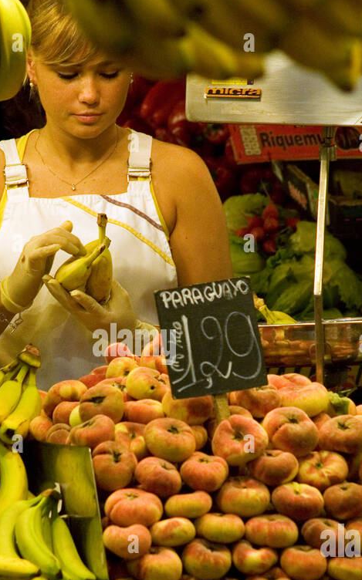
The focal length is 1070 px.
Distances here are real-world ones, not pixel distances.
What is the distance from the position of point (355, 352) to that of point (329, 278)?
6.14 feet

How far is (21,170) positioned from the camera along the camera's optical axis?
10.4 ft

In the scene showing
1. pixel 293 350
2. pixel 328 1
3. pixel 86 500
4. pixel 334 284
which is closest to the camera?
pixel 328 1

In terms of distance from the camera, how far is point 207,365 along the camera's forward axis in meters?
2.04

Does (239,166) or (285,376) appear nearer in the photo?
(285,376)

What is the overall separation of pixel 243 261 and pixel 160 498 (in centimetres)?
349

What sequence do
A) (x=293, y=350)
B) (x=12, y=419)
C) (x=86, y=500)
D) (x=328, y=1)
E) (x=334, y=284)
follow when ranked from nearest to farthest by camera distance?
(x=328, y=1) < (x=86, y=500) < (x=12, y=419) < (x=293, y=350) < (x=334, y=284)

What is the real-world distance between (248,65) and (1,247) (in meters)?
1.91

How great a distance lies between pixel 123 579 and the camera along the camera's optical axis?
6.21 feet

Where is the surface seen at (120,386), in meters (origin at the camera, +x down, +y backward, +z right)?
(0.20, -2.21, -0.13)

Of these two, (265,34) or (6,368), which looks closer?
(265,34)

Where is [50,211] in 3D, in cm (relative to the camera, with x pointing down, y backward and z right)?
(-23, -314, -38)

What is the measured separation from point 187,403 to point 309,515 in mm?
327

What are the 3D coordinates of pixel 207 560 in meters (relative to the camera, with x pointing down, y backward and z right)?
(0.48, -1.85, 0.05)

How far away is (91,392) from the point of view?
2.19 m

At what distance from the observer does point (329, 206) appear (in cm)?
521

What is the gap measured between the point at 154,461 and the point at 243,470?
7.1 inches

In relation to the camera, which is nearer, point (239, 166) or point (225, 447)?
point (225, 447)

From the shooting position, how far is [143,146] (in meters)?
3.24

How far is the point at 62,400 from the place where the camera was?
2.28 m

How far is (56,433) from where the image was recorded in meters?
2.19

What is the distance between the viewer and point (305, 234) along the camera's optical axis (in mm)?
5153

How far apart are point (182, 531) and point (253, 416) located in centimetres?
38
